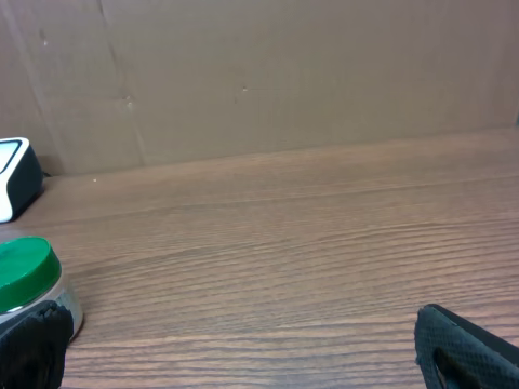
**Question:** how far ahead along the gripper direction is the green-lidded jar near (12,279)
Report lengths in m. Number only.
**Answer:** 0.135

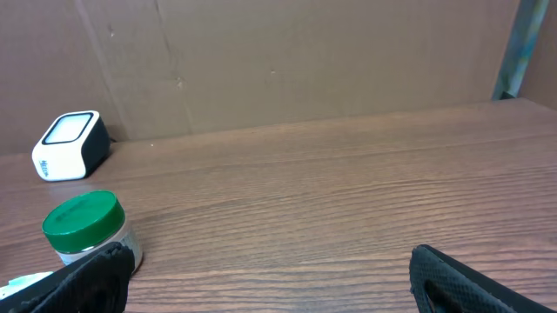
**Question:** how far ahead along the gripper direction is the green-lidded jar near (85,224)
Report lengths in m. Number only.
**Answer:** 0.135

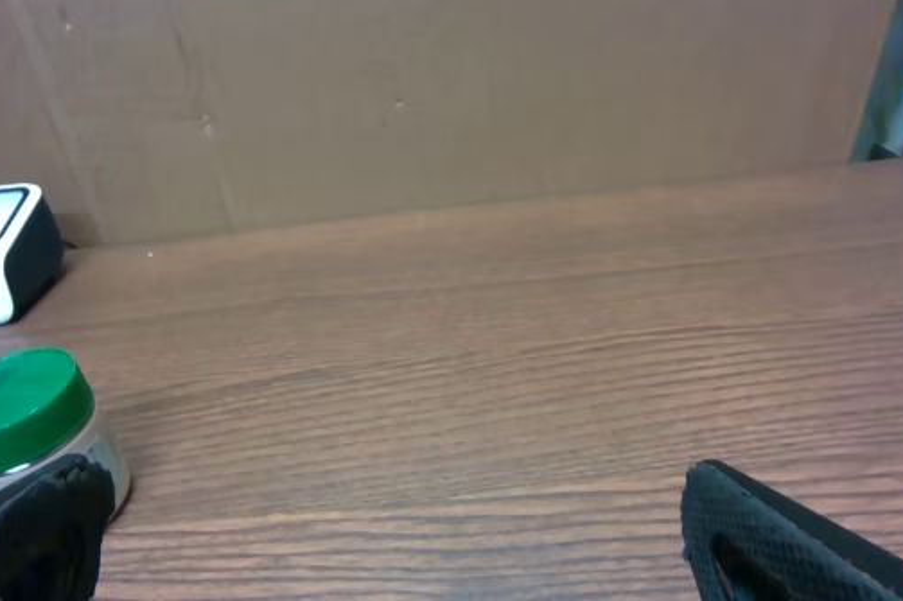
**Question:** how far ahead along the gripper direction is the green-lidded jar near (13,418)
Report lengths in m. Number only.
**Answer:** 0.135

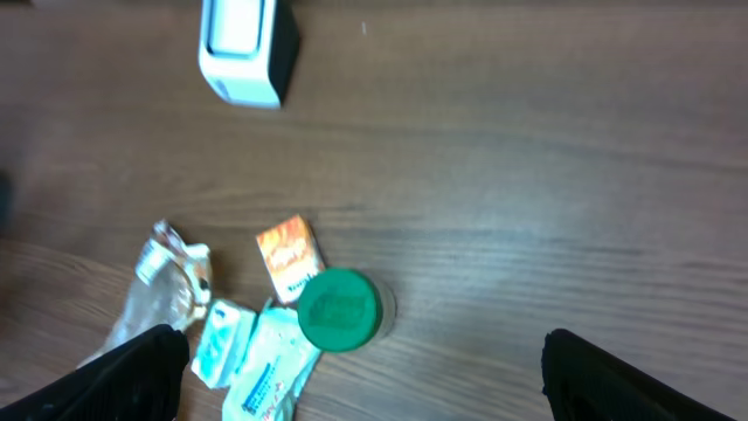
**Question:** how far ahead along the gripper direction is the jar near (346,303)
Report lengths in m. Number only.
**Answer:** 0.167

